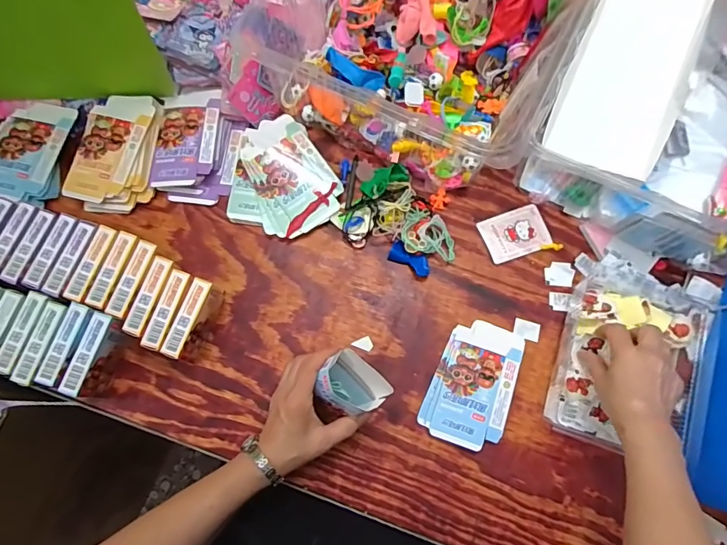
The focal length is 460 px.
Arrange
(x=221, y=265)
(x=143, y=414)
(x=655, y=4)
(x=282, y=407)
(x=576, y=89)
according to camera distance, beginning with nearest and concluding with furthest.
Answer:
1. (x=282, y=407)
2. (x=143, y=414)
3. (x=221, y=265)
4. (x=576, y=89)
5. (x=655, y=4)

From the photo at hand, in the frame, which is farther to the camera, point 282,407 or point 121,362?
point 121,362

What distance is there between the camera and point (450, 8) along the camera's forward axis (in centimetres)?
67.2

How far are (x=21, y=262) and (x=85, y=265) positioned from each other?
0.07 m

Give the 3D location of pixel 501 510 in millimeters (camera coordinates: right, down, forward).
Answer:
(158, 274, 512)

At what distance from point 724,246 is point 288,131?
58.4 centimetres

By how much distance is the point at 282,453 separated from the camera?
45.6 cm

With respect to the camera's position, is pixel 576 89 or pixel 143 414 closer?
pixel 143 414

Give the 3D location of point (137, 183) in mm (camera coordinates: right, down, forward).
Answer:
(-299, -115, 605)

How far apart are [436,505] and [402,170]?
16.79 inches

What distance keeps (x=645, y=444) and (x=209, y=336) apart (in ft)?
1.59

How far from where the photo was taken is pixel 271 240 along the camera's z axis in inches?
23.78

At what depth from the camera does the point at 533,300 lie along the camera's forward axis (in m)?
0.59

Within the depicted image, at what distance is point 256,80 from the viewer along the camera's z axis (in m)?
0.63

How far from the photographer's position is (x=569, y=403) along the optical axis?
1.786ft

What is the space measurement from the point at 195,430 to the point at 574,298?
0.49 m

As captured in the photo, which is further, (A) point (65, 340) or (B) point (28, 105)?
(B) point (28, 105)

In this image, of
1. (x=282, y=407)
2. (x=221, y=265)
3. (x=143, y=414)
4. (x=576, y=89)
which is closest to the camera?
(x=282, y=407)

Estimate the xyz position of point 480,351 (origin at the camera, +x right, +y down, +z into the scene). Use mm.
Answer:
(145, 99, 563)

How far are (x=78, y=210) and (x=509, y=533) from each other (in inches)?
26.58

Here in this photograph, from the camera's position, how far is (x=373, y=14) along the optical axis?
2.198 ft

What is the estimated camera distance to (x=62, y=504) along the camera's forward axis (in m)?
0.68

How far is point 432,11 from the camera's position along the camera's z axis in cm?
67.7
